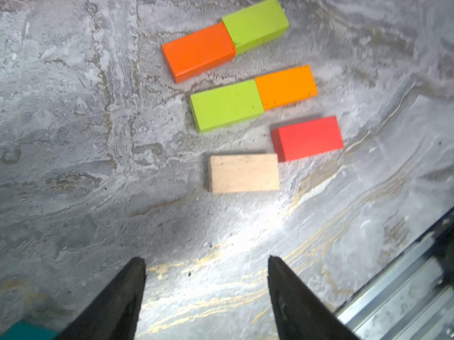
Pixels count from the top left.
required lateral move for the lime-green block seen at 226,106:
right
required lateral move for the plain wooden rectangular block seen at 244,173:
right
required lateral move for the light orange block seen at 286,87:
right
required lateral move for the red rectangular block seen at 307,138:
right
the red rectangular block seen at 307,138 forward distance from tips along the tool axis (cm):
9.8
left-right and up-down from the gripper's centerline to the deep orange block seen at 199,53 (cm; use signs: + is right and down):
-0.7, -9.1
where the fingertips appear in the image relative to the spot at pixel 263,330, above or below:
above
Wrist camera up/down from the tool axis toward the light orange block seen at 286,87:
up
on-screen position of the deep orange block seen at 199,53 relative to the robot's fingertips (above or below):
above
